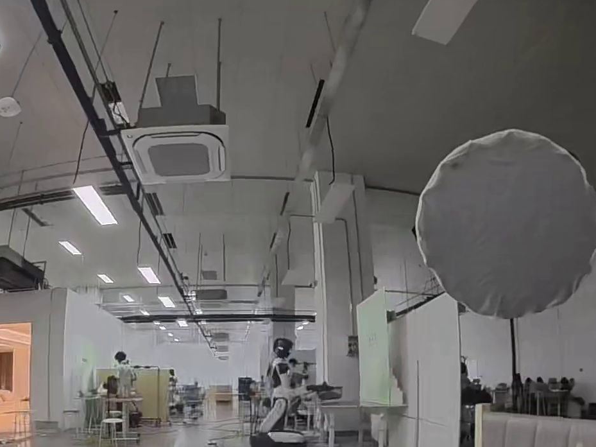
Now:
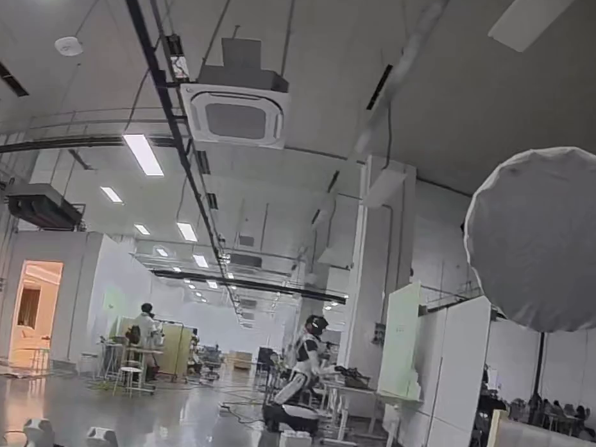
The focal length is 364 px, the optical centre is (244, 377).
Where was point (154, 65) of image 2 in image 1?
[93, 115]
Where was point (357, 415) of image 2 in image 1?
[344, 430]
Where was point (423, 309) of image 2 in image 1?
[391, 314]
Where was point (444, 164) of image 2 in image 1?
[390, 168]
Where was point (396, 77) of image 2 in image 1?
[329, 90]
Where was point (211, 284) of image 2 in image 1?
[181, 322]
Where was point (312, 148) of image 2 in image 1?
[259, 173]
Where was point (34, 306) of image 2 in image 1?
[9, 369]
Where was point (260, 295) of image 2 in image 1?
[231, 326]
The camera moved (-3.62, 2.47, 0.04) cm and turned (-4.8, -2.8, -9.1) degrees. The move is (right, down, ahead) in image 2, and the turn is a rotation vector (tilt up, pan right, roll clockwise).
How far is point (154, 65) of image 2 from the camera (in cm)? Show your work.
Same point in image 1: (93, 115)
Lens distortion: too large to triangulate
Estimated depth ≈ 262.7 cm
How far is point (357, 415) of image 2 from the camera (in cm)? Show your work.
Same point in image 1: (344, 430)
Lens distortion: small
Without the rotation = (344, 430) rotated by (4.8, 2.8, 9.1) degrees = (355, 416)
Shift in x = 355 - 357 = -2 px, too small to triangulate
Estimated depth ≈ 591.4 cm
